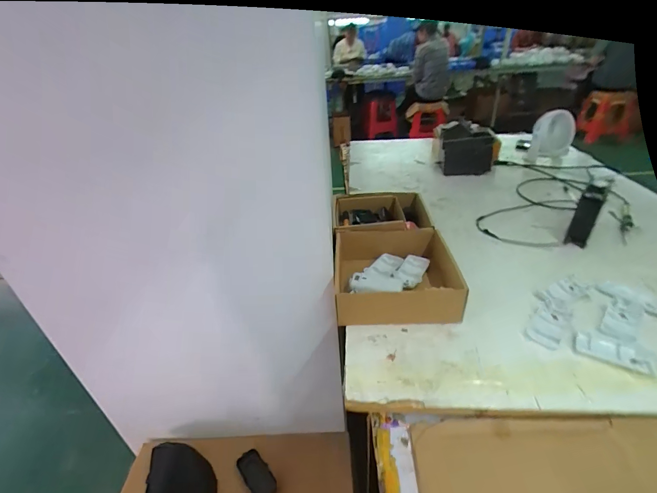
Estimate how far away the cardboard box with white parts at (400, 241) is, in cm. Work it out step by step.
Edge pixels: (333, 288), (468, 289)
Real size ≈ 27.9 cm
Size in pixels = √((468 - 333)² + (289 - 288)²) = 135 px
Focal length ≈ 340 px
Depth = focal length × real size / size in pixels = 340 × 27.9 / 135 = 70.3 cm
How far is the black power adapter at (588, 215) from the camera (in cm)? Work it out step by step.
Edge pixels: (598, 185), (573, 244)
Real size ≈ 13.1 cm
Size in pixels = √((598 - 573)² + (244 - 185)²) = 64 px
Depth = focal length × real size / size in pixels = 340 × 13.1 / 64 = 69.6 cm
